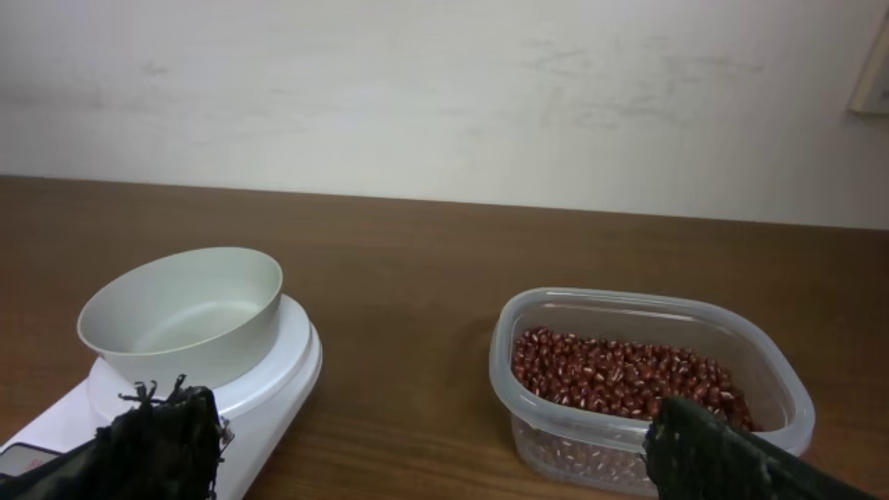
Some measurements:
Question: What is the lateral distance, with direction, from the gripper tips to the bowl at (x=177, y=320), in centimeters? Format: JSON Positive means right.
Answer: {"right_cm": -19.7}

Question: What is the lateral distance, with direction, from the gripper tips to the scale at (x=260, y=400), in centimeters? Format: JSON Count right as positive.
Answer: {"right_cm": -11.3}

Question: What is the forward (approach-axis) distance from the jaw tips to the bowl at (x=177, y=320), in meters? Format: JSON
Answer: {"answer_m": 0.208}

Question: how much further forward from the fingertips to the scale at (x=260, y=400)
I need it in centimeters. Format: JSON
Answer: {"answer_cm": 14.3}

